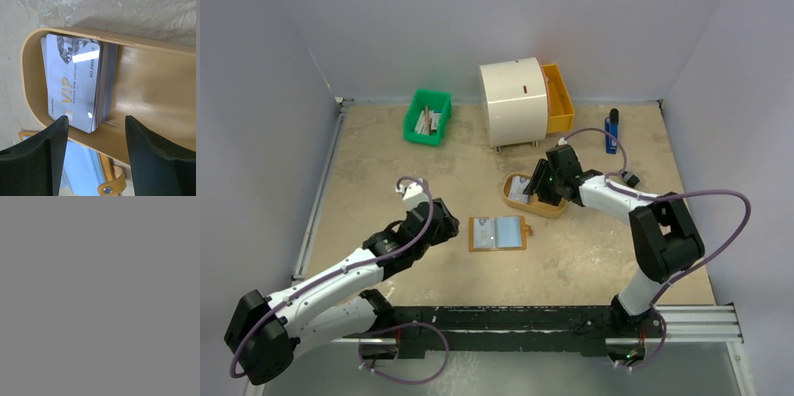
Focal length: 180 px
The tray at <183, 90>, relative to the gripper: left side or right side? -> Right
